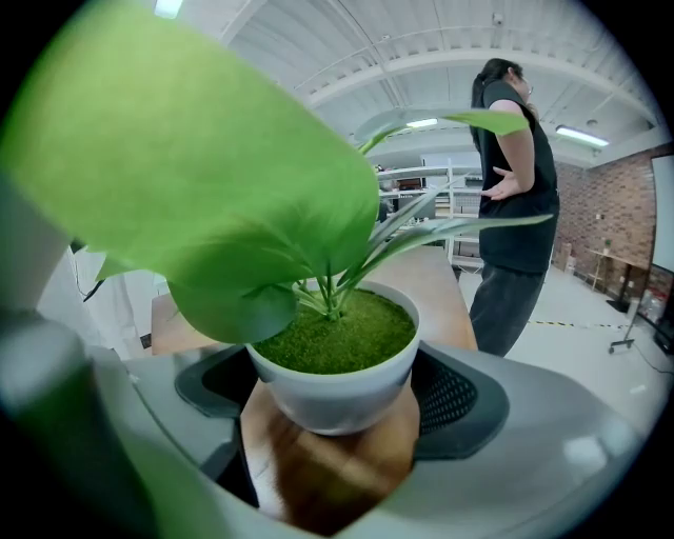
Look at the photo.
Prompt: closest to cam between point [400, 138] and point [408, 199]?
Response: Point [408, 199].

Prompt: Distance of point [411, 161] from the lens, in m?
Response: 3.44 meters.

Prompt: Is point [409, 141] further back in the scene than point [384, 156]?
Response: No.

